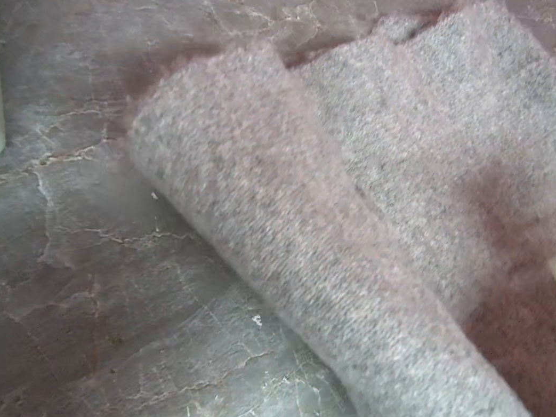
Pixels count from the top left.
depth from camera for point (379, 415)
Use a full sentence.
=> The range from the camera to point (379, 415) is 15 cm.
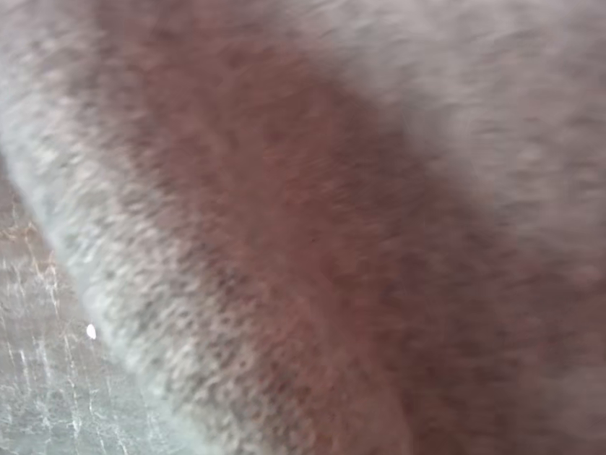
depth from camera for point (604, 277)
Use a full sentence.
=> The range from the camera to point (604, 277) is 9 cm.
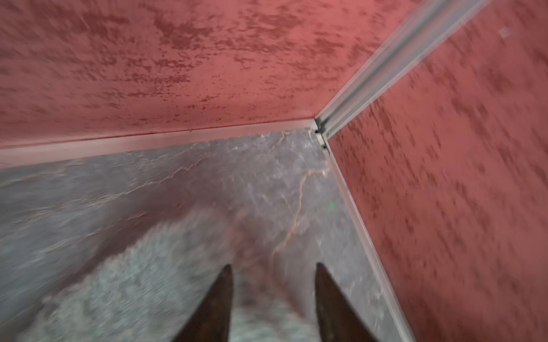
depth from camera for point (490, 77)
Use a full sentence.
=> The range from the camera to point (490, 77) is 19 cm.
